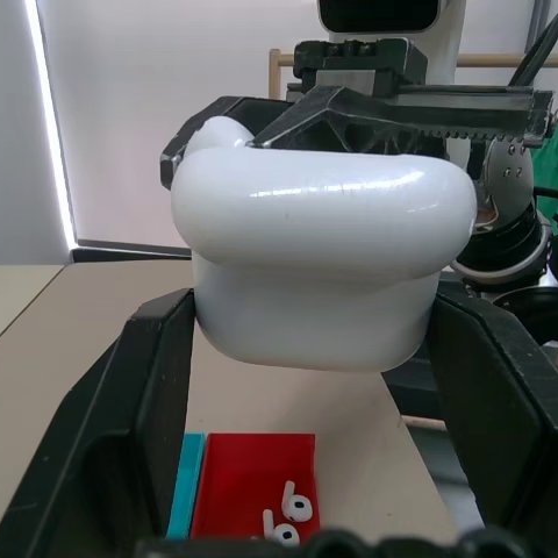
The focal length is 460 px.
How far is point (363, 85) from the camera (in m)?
0.132
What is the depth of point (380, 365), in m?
0.097
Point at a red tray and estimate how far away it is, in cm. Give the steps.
Position in the image: (247, 467)
Edges: (199, 487), (315, 487)
Size in pixels = 315 - 199 = 116 px
True size ≈ 7.5 cm
Distance from the camera = focal length × true size / size in pixels = 460 × 7.5 / 116 = 29.7 cm
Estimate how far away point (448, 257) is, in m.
0.075
